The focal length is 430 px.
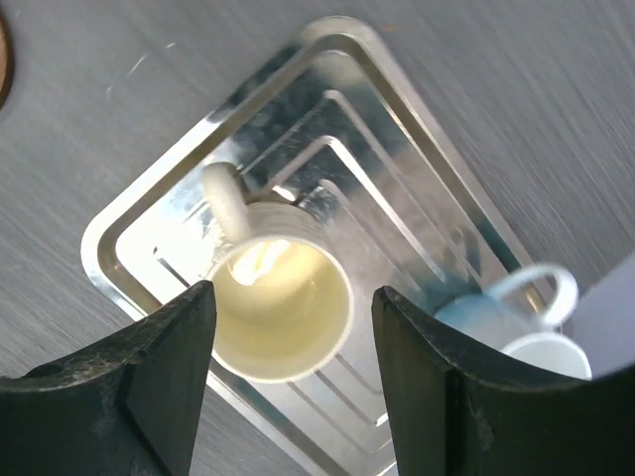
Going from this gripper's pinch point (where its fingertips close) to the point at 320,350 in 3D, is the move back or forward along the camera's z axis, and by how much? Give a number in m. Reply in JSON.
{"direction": "forward", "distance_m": 0.114}

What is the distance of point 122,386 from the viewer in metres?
0.072

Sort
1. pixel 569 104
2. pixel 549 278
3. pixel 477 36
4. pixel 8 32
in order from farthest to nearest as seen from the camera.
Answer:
pixel 549 278
pixel 569 104
pixel 477 36
pixel 8 32

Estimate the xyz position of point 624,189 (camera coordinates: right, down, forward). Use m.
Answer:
(0.258, -0.040, 0.367)

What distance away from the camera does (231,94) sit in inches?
11.47

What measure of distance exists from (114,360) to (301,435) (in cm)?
31.8

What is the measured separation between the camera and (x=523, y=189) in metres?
0.350

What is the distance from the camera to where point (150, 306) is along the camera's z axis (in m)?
0.313

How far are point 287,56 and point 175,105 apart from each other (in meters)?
0.082

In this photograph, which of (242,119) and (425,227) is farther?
(425,227)

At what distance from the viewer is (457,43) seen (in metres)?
0.313

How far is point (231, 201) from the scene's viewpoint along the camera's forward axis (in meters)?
0.238

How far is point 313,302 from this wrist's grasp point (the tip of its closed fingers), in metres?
0.165

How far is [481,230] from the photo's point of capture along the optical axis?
348mm

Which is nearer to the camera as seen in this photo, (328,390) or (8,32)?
(8,32)

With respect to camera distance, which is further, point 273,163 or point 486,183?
point 486,183

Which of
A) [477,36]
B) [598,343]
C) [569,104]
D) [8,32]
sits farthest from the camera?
[598,343]

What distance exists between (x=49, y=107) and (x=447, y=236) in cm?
30.0

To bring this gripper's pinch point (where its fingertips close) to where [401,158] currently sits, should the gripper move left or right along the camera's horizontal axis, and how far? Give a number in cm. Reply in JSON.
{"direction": "right", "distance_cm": 7.1}

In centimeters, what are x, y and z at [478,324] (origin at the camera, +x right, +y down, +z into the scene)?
(11.8, 6.4, 31.8)

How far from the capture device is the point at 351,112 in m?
0.309

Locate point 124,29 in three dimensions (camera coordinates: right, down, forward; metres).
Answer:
(-0.124, -0.134, 0.270)

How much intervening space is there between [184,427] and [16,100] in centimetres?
26.2

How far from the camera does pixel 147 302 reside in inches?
12.29

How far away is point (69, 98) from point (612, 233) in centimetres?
43.6

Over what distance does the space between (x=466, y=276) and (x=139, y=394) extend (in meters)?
0.319

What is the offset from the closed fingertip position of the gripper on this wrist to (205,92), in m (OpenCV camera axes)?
(-0.067, -0.118, 0.139)
